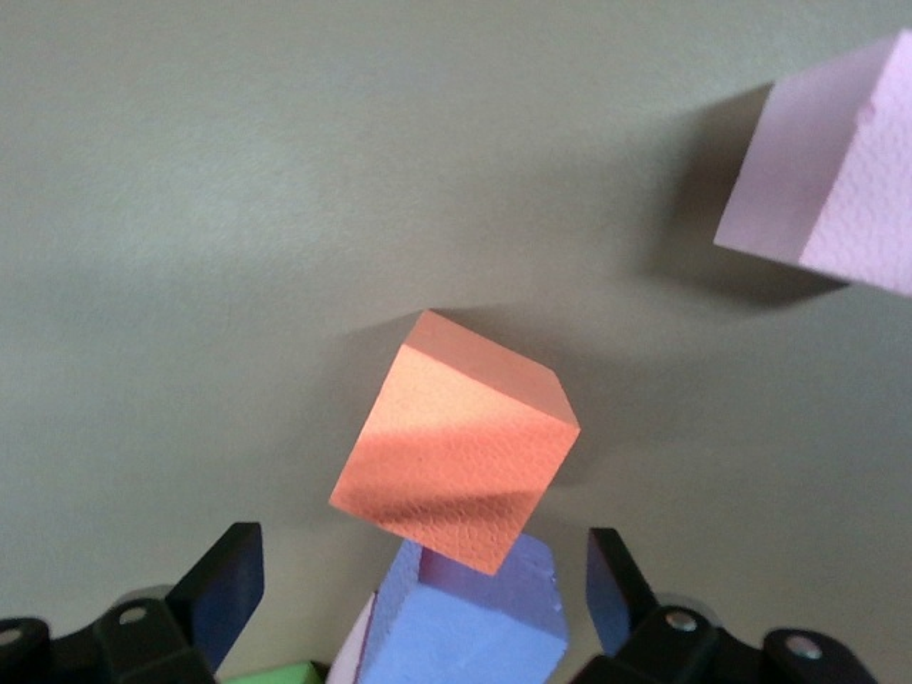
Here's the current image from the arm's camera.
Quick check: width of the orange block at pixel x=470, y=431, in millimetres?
58 mm
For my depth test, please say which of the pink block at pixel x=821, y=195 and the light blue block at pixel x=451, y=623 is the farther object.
the light blue block
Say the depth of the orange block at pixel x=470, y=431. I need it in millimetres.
167 mm
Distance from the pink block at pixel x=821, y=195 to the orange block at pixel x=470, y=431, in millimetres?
118 mm
